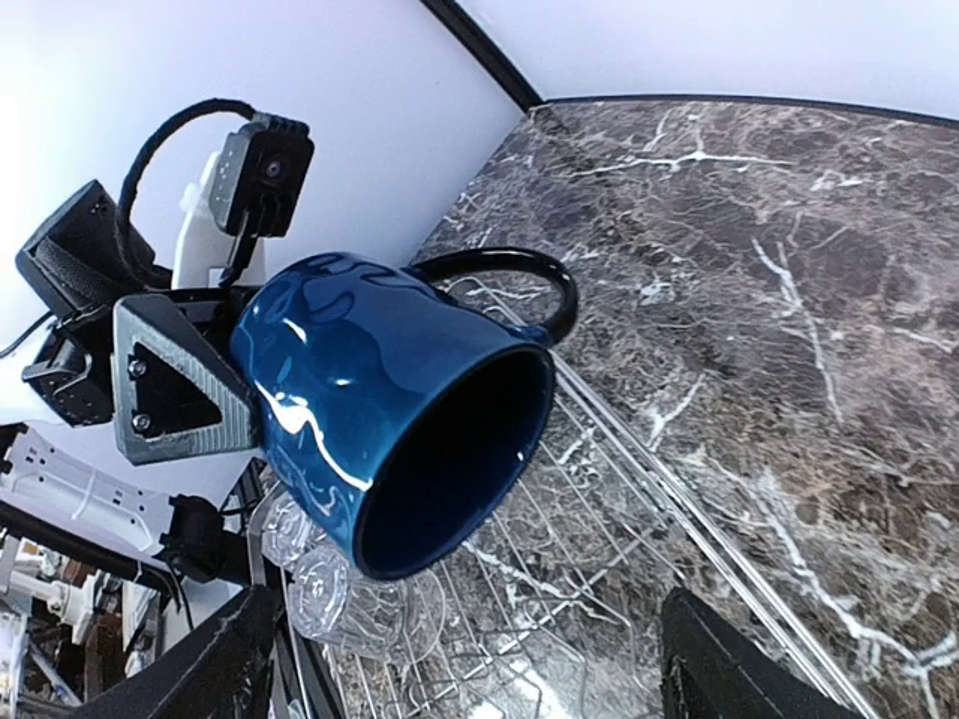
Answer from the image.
Look at the dark blue mug. Is the dish rack at pixel x=544, y=614 farther from the camera than that, or closer?

farther

As pictured, are the gripper fingers to the left or the right of the dark blue mug?

right

gripper right or left of the dish rack at pixel x=544, y=614?

left

The dish rack at pixel x=544, y=614 remains still. In the picture, must the dark blue mug travel down or up to get to it?

down

